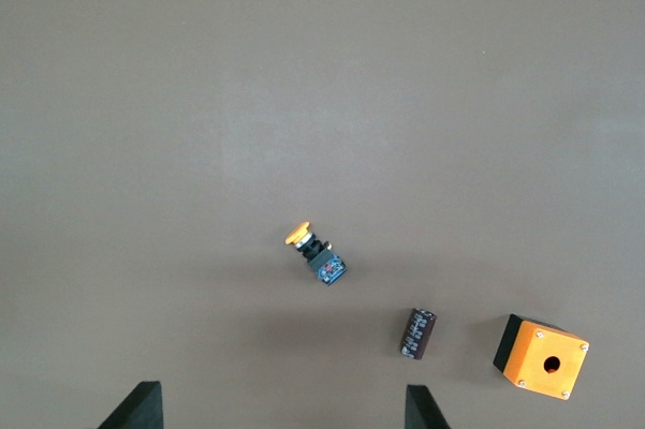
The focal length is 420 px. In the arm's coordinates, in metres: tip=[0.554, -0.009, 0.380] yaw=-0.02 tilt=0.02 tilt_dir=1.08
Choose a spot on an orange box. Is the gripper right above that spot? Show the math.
Orange box: pixel (540, 357)
Going straight down, the gripper lands at: (300, 262)
Offset right in the picture ≈ 0.288 m
Offset up in the picture ≈ -0.113 m
Picture right, in the arm's axes = (cos(yaw), sin(yaw)) = (cos(-0.02), sin(-0.02)) = (1.000, -0.020)
Picture up, in the arm's axes = (-sin(yaw), cos(yaw)) = (0.020, 1.000)
Move = offset right · picture right + offset up · picture up = 0.288 · (1.000, -0.020) + (-0.113) · (0.020, 1.000) = (0.286, -0.119) m
Target = tip + move = (0.554, -0.009) + (0.286, -0.119) = (0.840, -0.128) m
Length of the move = √(0.286² + (-0.119)²) = 0.310 m
Lined up (within 0.02 m)? 0.310 ≥ 0.02, so no
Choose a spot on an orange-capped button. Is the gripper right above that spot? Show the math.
Orange-capped button: pixel (314, 254)
Going straight down, the gripper lands at: (300, 262)
Offset right in the picture ≈ 0.018 m
Offset up in the picture ≈ 0.012 m
Picture right, in the arm's axes = (cos(yaw), sin(yaw)) = (cos(-0.02), sin(-0.02)) = (1.000, -0.020)
Picture up, in the arm's axes = (-sin(yaw), cos(yaw)) = (0.020, 1.000)
Move = offset right · picture right + offset up · picture up = 0.018 · (1.000, -0.020) + 0.012 · (0.020, 1.000) = (0.018, 0.012) m
Target = tip + move = (0.554, -0.009) + (0.018, 0.012) = (0.572, 0.003) m
Length of the move = √(0.018² + 0.012²) = 0.022 m
Lined up (within 0.02 m)? 0.022 ≥ 0.02, so no
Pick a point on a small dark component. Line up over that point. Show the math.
Small dark component: pixel (418, 335)
Going straight down, the gripper lands at: (300, 262)
Offset right in the picture ≈ 0.148 m
Offset up in the picture ≈ -0.093 m
Picture right, in the arm's axes = (cos(yaw), sin(yaw)) = (cos(-0.02), sin(-0.02)) = (1.000, -0.020)
Picture up, in the arm's axes = (-sin(yaw), cos(yaw)) = (0.020, 1.000)
Move = offset right · picture right + offset up · picture up = 0.148 · (1.000, -0.020) + (-0.093) · (0.020, 1.000) = (0.146, -0.096) m
Target = tip + move = (0.554, -0.009) + (0.146, -0.096) = (0.700, -0.105) m
Length of the move = √(0.146² + (-0.096)²) = 0.175 m
Lined up before the move (within 0.02 m)? 0.175 ≥ 0.02, so no
